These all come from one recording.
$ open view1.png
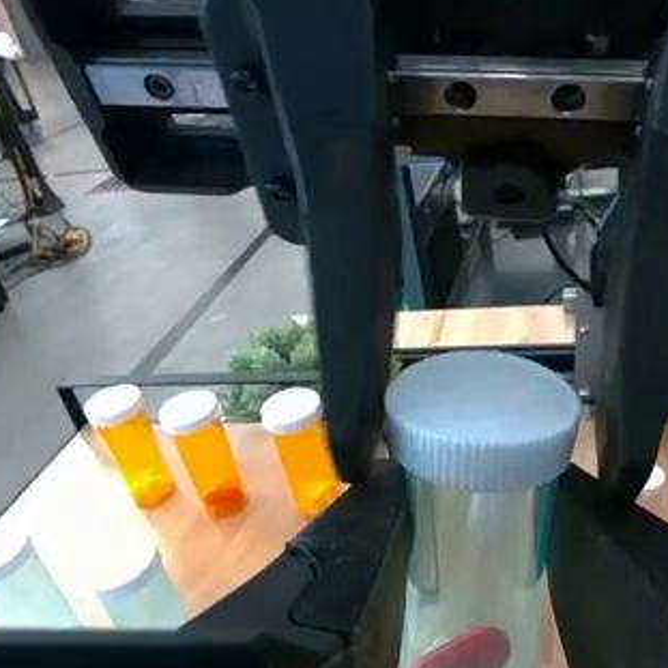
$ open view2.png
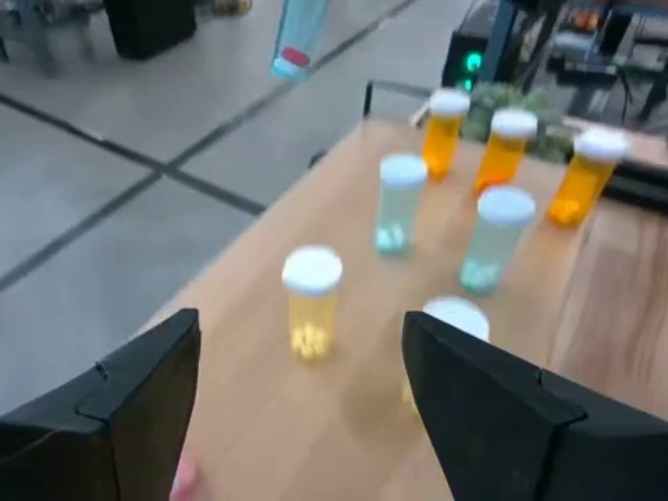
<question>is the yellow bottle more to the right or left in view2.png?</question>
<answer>right</answer>
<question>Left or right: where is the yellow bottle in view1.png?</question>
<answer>left</answer>
